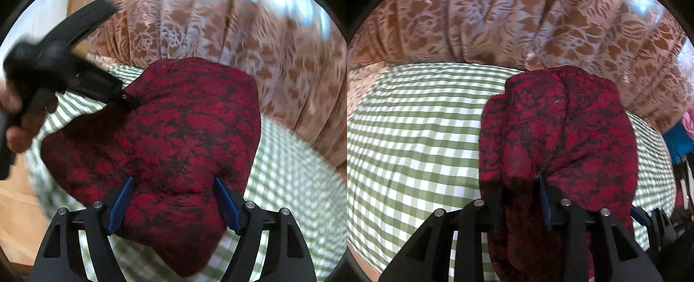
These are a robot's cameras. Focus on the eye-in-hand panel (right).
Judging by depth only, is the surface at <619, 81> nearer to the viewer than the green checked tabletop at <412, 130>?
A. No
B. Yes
A
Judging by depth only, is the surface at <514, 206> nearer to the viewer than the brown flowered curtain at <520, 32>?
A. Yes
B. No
A
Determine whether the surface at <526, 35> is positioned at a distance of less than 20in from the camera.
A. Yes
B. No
A
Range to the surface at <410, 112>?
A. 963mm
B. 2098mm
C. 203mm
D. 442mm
C
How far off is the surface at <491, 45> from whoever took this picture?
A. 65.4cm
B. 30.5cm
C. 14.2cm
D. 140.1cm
B
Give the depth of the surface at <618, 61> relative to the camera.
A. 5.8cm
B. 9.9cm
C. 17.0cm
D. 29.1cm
D
